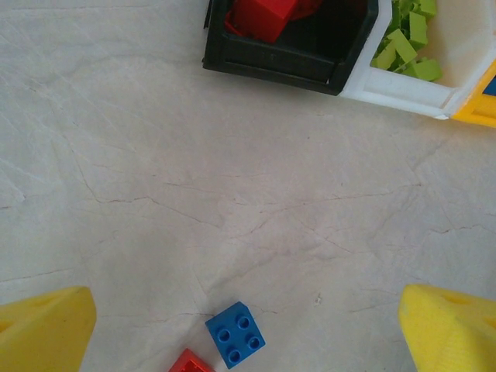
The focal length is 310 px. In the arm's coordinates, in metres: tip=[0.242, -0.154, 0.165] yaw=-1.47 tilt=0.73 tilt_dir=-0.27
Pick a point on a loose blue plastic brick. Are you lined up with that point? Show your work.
Loose blue plastic brick: at (234, 334)
Spot straight below the gripper: (185, 273)
Gap right in the image ≈ 0.033 m
Gap up in the image ≈ -0.042 m
Image right, in the arm's axes = (cos(yaw), sin(yaw)) = (cos(-1.47), sin(-1.47)) = (0.101, -0.995)
Image up, in the arm's axes = (-sin(yaw), cos(yaw)) = (0.995, 0.101)
Move = gap right * image right + gap up * image up = 0.033 * (0.101, -0.995) + (-0.042) * (0.995, 0.101) = (-0.038, -0.037) m
Target = tip + move = (0.242, -0.154) + (-0.038, -0.037) = (0.204, -0.191) m
Length of the move = sqrt((-0.038)^2 + (-0.037)^2) = 0.053 m
Lined up (within 0.02 m)? 0.053 >= 0.02, so no
